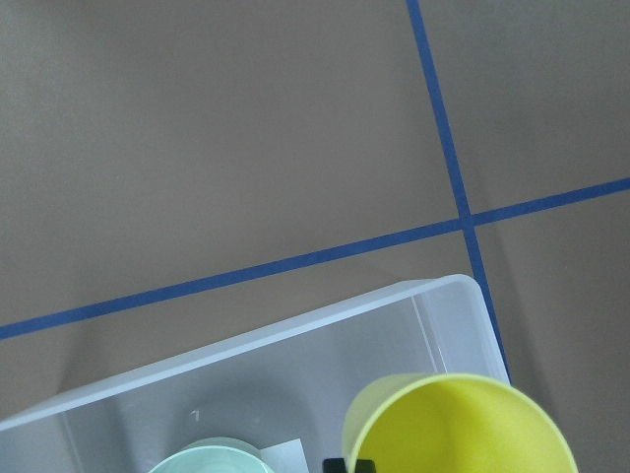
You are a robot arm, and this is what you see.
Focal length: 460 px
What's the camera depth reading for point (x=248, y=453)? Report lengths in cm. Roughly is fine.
approximately 34 cm
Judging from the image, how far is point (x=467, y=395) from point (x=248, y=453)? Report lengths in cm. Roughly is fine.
approximately 20 cm
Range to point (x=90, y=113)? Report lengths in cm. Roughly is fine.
approximately 37 cm
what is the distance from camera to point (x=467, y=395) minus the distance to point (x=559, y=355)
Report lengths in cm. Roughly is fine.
approximately -17 cm
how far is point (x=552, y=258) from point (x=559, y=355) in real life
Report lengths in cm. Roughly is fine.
approximately 8 cm
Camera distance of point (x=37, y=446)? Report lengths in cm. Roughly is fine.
approximately 35 cm
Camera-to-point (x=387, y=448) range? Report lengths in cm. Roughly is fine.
approximately 24 cm
